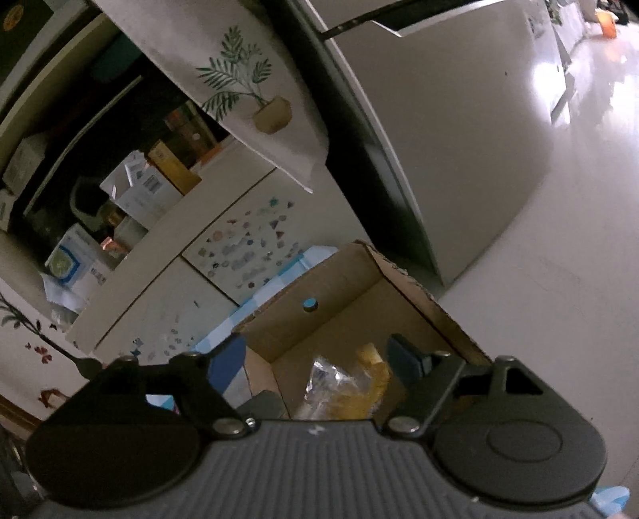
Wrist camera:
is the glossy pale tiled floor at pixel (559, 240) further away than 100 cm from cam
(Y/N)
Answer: N
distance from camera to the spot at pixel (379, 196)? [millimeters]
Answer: That's 577 mm.
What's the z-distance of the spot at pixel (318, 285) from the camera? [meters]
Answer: It's roughly 0.343 m from the lens.
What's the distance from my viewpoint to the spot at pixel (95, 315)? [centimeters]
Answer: It's 38.4 cm away.
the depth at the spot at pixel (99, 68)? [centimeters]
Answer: It's roughly 29.1 cm from the lens.
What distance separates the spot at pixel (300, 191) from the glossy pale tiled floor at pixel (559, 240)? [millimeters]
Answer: Somewhere around 593 mm.
